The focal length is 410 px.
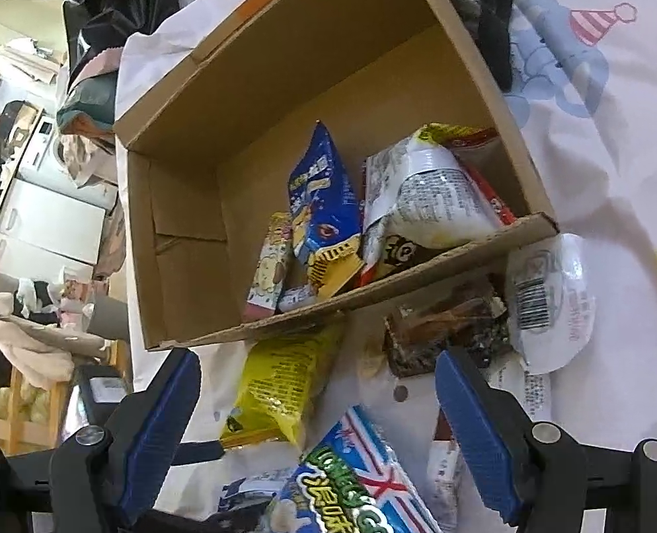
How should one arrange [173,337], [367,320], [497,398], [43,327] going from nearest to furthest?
1. [497,398]
2. [367,320]
3. [173,337]
4. [43,327]

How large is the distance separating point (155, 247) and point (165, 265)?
0.018 m

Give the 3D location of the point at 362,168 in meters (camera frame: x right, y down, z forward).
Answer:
(0.025, -0.070, 0.285)

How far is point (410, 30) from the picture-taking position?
10.12 inches

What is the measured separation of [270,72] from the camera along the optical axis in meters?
0.277

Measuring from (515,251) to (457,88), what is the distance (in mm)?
124

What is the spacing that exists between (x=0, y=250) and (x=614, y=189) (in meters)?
2.784

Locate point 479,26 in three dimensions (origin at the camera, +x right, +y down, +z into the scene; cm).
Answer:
(10.4, -16.0, 22.6)

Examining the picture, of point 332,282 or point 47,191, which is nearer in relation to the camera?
point 332,282

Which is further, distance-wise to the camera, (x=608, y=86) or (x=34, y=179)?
(x=34, y=179)

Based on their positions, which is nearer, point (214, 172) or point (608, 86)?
point (608, 86)

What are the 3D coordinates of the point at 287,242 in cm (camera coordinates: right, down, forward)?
(-3.2, -1.9, 31.5)

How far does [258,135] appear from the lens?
14.05 inches

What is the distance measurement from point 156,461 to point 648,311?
20.4 cm

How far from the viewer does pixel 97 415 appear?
17.7 centimetres

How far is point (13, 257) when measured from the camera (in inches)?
77.48

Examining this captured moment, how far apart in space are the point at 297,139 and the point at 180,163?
12.0 cm

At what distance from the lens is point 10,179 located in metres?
2.094

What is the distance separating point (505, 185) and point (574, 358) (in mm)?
100

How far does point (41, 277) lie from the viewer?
6.833ft

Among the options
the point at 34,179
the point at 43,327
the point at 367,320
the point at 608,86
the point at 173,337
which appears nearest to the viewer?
the point at 608,86

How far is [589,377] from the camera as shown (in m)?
0.162

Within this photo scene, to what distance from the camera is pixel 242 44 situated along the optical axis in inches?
9.47
